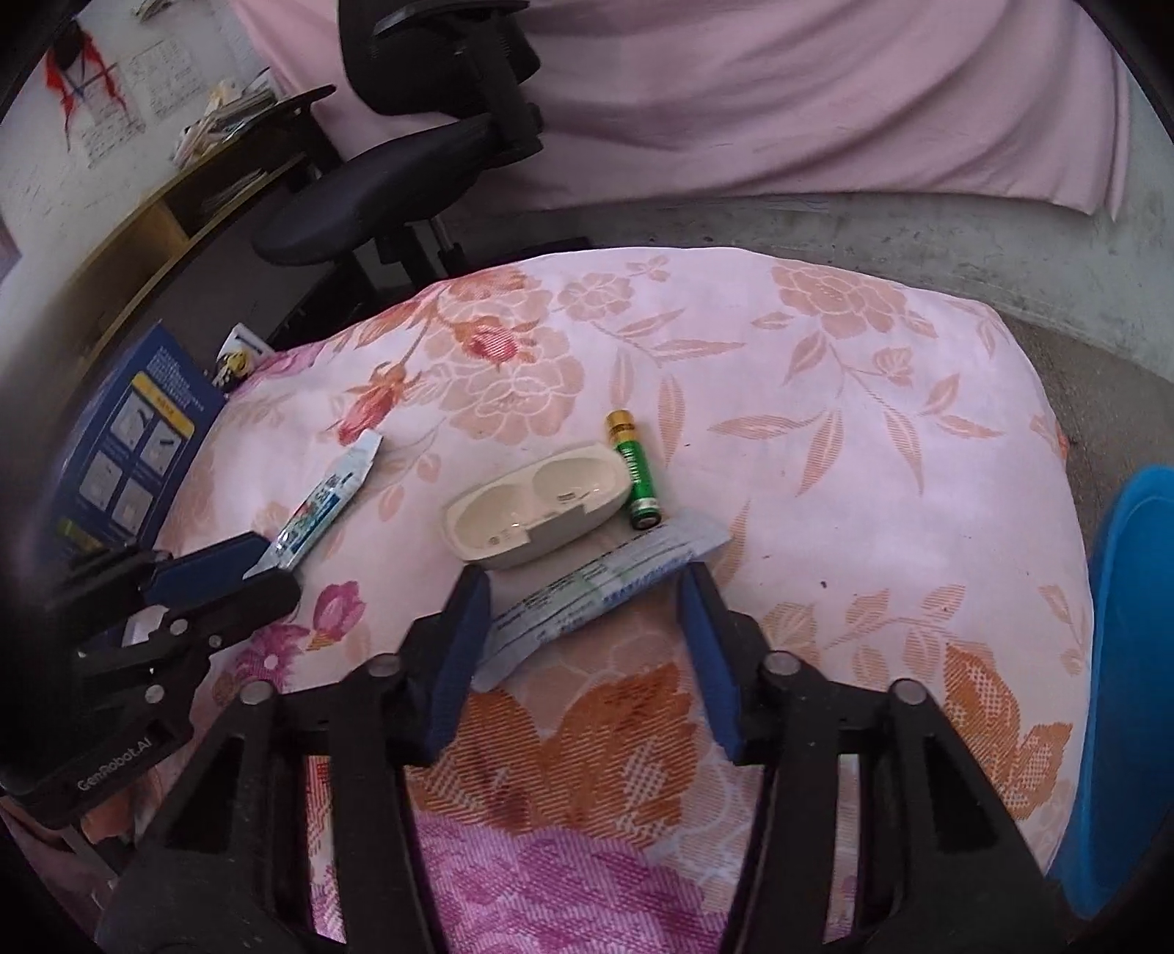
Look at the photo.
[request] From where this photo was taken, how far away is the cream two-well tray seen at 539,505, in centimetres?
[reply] Approx. 12.8 centimetres
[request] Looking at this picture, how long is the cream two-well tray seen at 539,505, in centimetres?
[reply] Approx. 5.5 centimetres
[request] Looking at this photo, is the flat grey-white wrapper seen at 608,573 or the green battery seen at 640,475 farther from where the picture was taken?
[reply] The green battery
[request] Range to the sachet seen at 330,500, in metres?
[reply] Approx. 0.147 metres
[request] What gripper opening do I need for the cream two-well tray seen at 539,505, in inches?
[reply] Approx. 1.1 inches
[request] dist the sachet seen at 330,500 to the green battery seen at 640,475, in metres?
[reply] Approx. 0.110 metres
